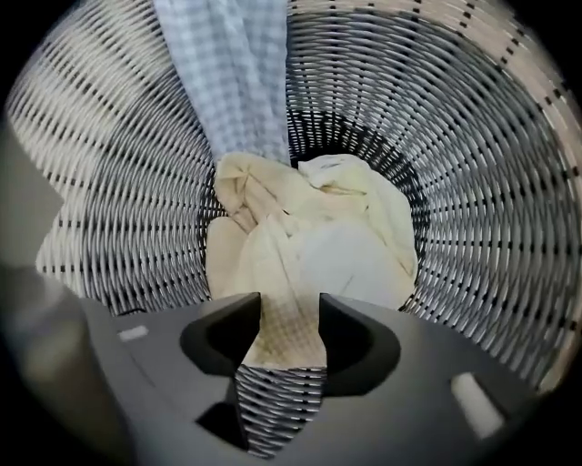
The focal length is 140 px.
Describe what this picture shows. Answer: The camera looks down into a round woven basket with crumpled cream and pale yellow cloth at the bottom. A blue and white checked cloth hangs down the far side. A gripper with two dark fingers reaches in from the bottom of the picture.
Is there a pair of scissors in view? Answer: No, there are no scissors in view.
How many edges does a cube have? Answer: A cube has twelve edges.
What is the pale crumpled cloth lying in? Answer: A woven basket
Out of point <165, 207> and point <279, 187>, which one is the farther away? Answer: point <279, 187>
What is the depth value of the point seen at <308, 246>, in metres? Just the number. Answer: 0.139
